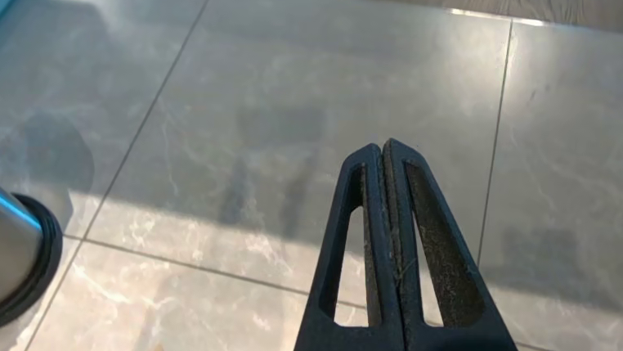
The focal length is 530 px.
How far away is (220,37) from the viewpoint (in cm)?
99.3

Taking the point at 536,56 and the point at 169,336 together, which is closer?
the point at 169,336

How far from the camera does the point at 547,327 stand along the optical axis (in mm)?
668

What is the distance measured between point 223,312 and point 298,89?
1.301 feet

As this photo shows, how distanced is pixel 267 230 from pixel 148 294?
19.3cm

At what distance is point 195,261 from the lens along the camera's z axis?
2.555 feet

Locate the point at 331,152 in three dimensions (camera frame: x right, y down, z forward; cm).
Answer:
(3.3, -3.5, 84.4)

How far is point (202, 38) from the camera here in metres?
0.99

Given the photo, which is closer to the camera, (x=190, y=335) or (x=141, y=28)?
(x=190, y=335)

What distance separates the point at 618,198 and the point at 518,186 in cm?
14.5

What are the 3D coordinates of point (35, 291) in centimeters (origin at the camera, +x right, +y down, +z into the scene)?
(-39.8, 16.9, 77.2)

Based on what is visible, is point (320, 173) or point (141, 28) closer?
point (320, 173)

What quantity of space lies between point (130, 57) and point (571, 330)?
2.825 feet

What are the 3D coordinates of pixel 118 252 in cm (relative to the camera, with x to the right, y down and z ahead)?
(-28.9, 11.7, 80.1)

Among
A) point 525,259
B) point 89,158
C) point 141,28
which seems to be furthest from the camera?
point 141,28

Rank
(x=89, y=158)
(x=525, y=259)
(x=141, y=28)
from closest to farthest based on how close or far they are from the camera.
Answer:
(x=525, y=259) < (x=89, y=158) < (x=141, y=28)

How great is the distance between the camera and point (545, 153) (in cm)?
79.9

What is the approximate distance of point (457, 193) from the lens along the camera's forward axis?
2.552 feet

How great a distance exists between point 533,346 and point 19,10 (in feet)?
3.66

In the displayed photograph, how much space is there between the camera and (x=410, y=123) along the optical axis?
0.86 meters

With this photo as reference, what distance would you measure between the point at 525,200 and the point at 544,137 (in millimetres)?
123

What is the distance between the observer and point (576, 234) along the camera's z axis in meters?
0.73

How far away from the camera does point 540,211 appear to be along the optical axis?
751mm
